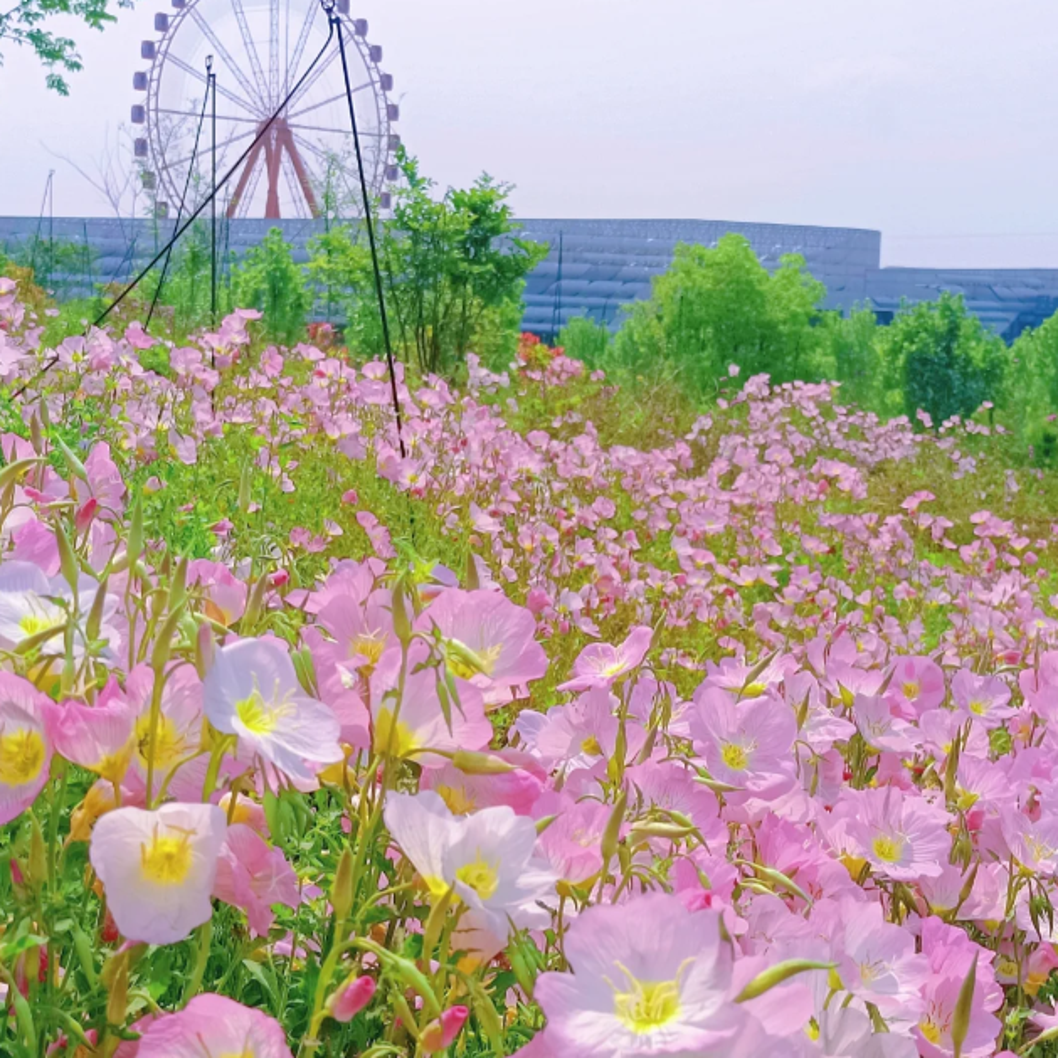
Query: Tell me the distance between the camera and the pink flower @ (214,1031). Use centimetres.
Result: About 57.9cm from the camera.
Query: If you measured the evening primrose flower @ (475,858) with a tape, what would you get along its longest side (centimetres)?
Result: Best guess, 6.0cm.
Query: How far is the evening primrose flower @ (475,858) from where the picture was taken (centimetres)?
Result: About 59.2cm from the camera.
